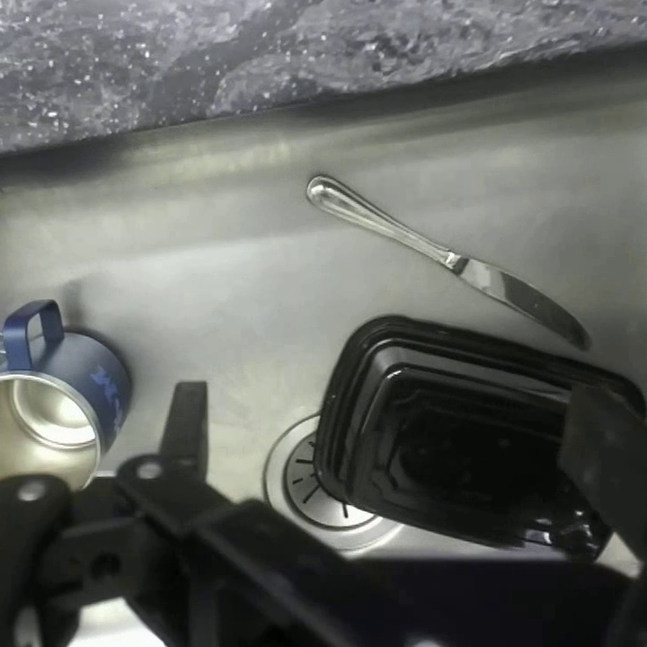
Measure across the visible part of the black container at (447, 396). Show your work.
True size ≈ 13.6 cm
Opposite edges: (449, 534), (503, 340)
Apparent size = √((503 − 449)² + (534 − 340)²) = 201 px
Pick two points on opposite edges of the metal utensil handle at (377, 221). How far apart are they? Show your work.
True size ≈ 11.0 cm
Opposite edges: (309, 183), (453, 265)
Apparent size = √((453 − 309)² + (265 − 183)²) = 166 px
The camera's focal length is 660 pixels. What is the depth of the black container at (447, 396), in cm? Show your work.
Depth = focal length × true size ÷ apparent size = 660 × 13.6 ÷ 201 = 44.7 cm
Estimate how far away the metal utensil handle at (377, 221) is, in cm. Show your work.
Depth = focal length × true size ÷ apparent size = 660 × 11.0 ÷ 166 = 43.7 cm
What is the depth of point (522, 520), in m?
0.438
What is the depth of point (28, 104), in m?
0.282
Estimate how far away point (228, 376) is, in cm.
47.5
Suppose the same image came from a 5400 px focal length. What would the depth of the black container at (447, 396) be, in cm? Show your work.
Depth = focal length × true size ÷ apparent size = 5400 × 13.6 ÷ 201 = 365.4 cm
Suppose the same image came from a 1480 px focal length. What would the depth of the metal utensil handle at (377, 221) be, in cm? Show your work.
Depth = focal length × true size ÷ apparent size = 1480 × 11.0 ÷ 166 = 98.1 cm
